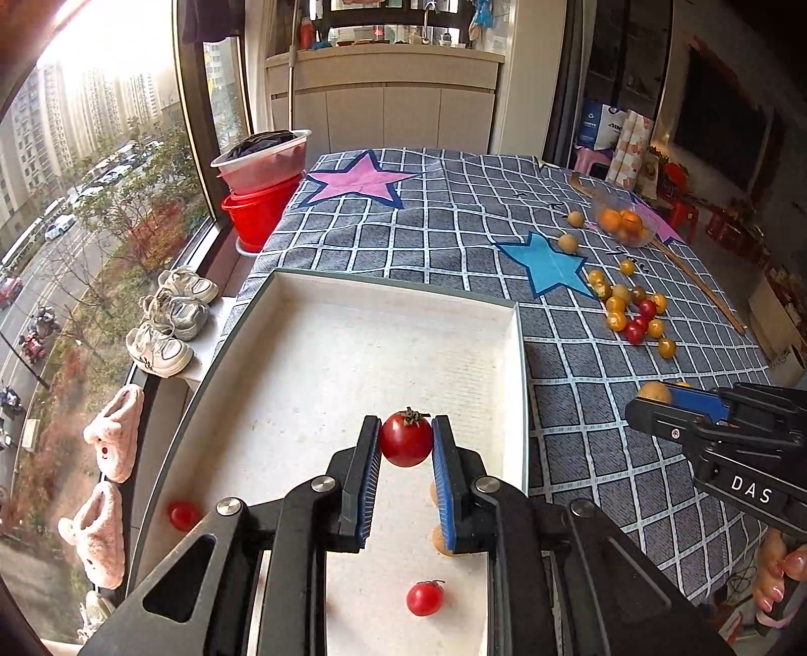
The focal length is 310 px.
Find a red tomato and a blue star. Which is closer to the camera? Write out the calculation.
Red tomato: at (404, 438), depth ≈ 10.6 cm
Blue star: at (550, 269), depth ≈ 32.5 cm
Comparison: 10.6 < 32.5
Closer: red tomato
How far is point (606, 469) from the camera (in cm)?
18.4
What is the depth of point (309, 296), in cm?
26.7
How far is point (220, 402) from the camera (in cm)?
19.3
